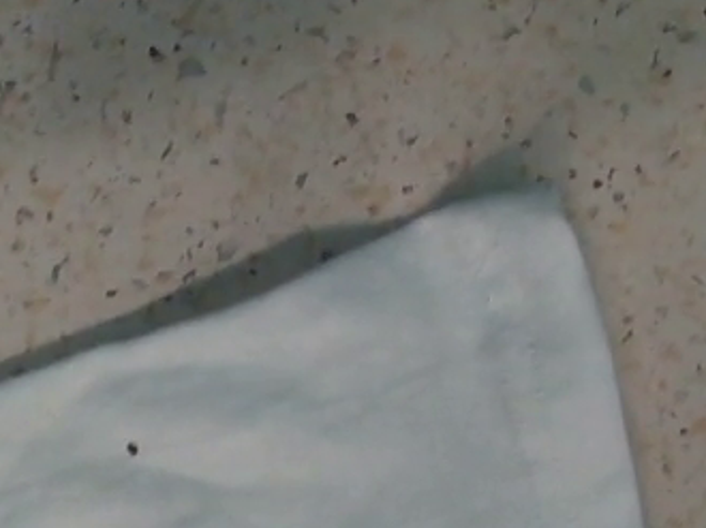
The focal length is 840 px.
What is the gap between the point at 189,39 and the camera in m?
0.158

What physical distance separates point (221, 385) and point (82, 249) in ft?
0.125

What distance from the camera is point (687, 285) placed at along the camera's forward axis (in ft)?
0.546

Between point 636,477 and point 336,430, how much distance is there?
2.36 inches

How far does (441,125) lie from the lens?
0.161 metres

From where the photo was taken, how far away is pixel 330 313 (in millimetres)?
161

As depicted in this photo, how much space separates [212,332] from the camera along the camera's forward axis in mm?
162

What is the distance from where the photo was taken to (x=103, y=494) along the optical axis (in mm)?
164

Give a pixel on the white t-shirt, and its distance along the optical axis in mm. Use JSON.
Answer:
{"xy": [292, 526], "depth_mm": 166}

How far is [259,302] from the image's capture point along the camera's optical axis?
0.530 feet

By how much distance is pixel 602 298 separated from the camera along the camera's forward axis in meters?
0.166

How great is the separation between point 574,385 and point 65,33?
0.119 meters

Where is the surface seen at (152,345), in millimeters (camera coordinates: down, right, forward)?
(16, -39, 162)

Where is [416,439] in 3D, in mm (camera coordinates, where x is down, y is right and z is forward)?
(35, 12, 166)

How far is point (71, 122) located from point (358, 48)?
56 mm
